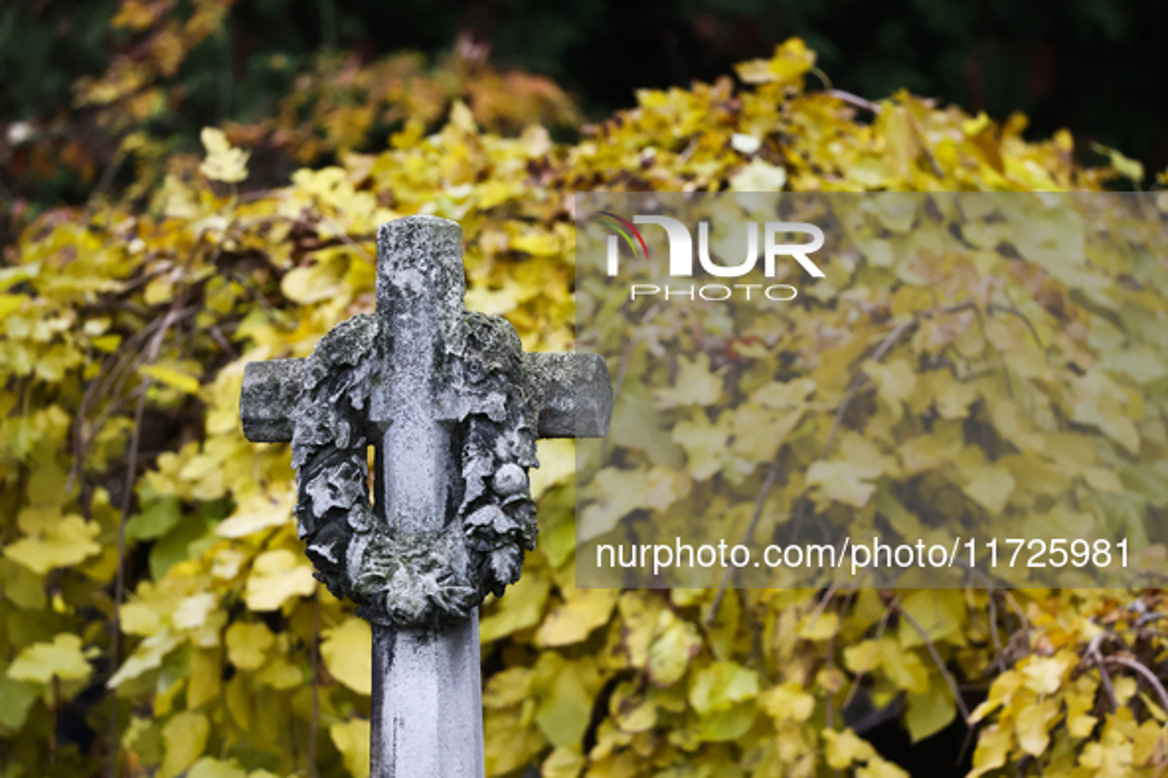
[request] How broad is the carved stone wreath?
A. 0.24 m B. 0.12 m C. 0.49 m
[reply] A
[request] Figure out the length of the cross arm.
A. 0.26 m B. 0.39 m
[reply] B
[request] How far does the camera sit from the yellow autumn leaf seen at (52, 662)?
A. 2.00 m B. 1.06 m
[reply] A
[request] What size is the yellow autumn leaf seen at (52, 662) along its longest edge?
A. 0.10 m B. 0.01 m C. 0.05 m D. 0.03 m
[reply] A
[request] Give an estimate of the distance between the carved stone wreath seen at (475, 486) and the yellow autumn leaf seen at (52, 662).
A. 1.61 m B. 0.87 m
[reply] B
